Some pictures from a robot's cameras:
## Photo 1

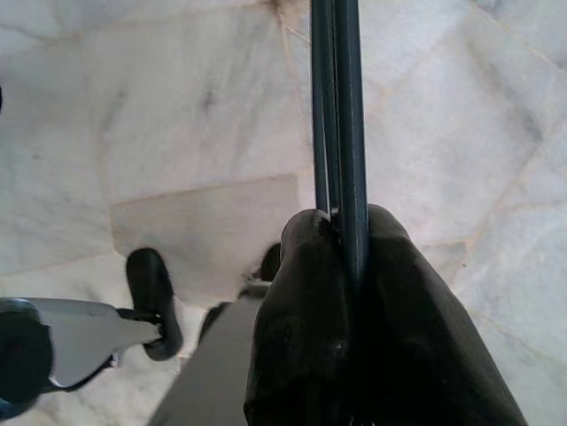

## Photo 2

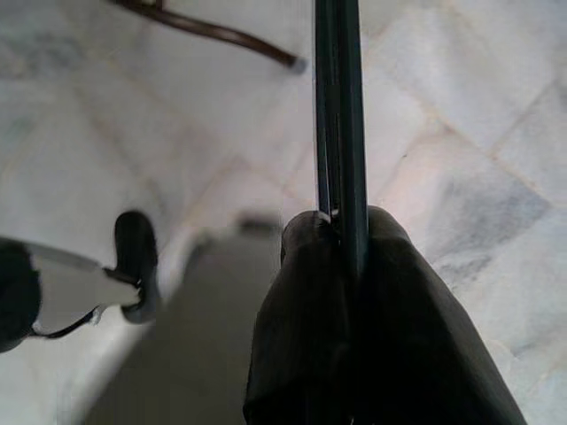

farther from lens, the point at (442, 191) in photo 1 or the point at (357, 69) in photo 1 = the point at (442, 191) in photo 1
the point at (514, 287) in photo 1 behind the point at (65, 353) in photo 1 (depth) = 0.282 m
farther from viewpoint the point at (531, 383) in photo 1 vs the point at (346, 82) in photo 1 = the point at (531, 383) in photo 1
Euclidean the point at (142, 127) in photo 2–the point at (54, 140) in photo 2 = 0.153 m
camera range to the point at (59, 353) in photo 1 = 0.354 m
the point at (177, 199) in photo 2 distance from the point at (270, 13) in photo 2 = 0.336 m
